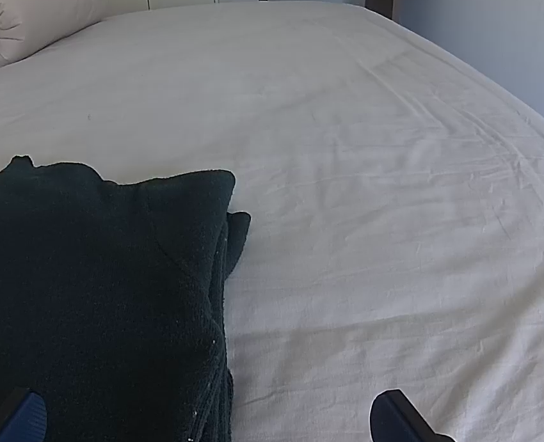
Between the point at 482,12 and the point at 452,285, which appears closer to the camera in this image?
the point at 452,285

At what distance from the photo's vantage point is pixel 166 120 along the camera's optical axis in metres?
0.510

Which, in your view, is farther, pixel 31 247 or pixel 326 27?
pixel 326 27

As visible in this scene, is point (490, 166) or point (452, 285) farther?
point (490, 166)

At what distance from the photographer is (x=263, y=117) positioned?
513 mm

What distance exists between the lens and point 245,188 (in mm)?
387

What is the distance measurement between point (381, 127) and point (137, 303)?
38.5 cm

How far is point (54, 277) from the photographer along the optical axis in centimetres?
26.2

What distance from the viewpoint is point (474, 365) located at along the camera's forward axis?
24.0cm

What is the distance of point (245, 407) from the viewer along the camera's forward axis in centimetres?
21.7

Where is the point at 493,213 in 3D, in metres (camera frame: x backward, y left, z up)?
(-0.368, -0.233, 0.016)

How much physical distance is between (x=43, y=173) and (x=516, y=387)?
0.471m

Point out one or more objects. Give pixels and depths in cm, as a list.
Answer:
- bed (411, 219): 35.9 cm
- dark green folded garment (91, 315): 23.7 cm

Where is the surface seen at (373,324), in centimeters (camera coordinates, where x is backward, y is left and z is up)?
(-26.8, -7.3, -7.1)

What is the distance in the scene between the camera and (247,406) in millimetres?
217

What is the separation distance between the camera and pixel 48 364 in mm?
206

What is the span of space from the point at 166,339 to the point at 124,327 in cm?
3.1

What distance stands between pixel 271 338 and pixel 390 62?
68.1cm
